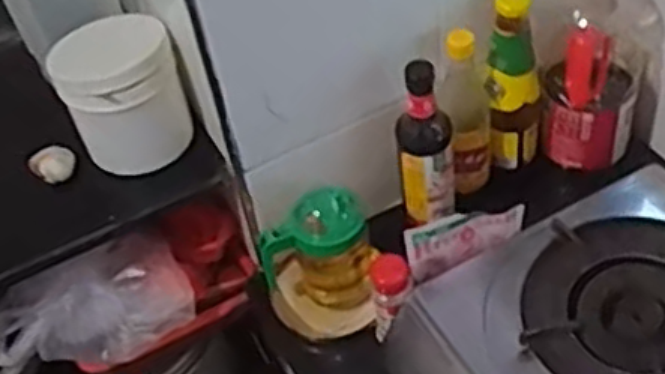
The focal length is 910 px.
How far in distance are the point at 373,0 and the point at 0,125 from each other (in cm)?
48.5

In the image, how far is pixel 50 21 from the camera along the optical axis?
1.087 m

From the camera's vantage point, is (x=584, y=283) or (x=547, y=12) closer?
(x=584, y=283)

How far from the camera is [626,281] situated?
918 millimetres

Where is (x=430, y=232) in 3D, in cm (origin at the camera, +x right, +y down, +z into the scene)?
(10.1, 4.7, 93.6)

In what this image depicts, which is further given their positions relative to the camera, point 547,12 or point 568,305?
point 547,12

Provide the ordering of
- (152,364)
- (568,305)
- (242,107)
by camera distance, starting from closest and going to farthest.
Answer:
(568,305)
(242,107)
(152,364)

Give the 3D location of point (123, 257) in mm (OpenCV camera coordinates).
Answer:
(-247, 84, 1089)

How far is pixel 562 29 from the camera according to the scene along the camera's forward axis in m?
1.083

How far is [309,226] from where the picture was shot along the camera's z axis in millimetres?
1005

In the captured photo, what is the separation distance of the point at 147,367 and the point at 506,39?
2.123 ft

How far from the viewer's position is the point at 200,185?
102.5cm

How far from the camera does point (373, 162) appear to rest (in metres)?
1.081

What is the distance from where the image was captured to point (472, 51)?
1019 millimetres

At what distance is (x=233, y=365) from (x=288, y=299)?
294 mm

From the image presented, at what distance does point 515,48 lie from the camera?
102.5 cm

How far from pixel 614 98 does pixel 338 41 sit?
13.20 inches

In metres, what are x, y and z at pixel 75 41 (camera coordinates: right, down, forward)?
(-0.284, -0.161, 1.031)

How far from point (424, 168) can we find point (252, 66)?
8.76 inches

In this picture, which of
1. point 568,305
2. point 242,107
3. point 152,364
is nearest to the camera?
point 568,305

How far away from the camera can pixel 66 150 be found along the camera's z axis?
105.6 cm

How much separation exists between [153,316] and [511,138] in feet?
1.564

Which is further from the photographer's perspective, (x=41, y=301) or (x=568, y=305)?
(x=41, y=301)
